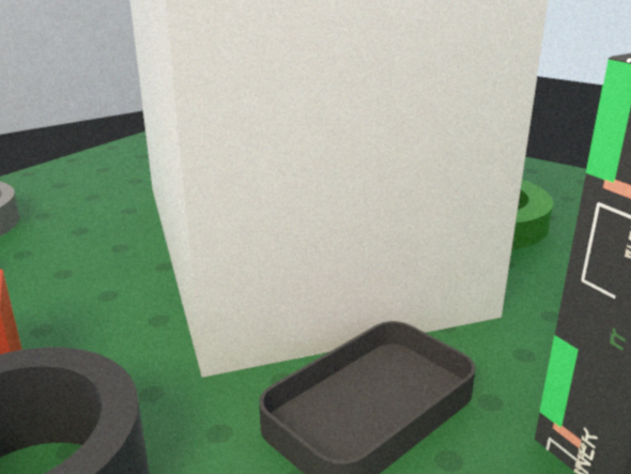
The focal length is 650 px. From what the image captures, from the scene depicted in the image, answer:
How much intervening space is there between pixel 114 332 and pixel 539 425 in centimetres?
26.1

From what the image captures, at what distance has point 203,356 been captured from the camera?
0.372 m

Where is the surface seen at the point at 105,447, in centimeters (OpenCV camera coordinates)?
(-8.5, 8.5, 26.3)

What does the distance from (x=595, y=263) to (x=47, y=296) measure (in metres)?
0.358

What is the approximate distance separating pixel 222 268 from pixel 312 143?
0.271ft

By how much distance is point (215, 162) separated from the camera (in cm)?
32.5

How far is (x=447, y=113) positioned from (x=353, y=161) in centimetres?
5.9

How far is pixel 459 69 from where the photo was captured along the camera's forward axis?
0.345 m

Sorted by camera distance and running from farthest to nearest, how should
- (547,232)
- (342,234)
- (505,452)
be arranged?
(547,232)
(342,234)
(505,452)

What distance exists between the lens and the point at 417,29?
32.8cm

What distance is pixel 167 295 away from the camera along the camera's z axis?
458 millimetres

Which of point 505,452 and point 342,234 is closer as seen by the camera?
point 505,452

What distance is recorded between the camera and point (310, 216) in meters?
0.355

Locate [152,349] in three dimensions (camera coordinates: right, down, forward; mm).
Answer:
(-101, 69, 402)

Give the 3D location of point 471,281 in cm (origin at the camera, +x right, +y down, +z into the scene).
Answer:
(9.9, 2.9, 41.2)

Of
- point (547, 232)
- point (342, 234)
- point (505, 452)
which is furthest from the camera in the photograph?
point (547, 232)

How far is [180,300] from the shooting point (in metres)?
0.453

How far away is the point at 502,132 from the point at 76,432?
0.280m

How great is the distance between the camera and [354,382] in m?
0.369

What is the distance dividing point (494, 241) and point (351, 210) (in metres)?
0.102

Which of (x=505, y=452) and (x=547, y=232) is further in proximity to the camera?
(x=547, y=232)

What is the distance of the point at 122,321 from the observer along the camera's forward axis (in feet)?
1.409
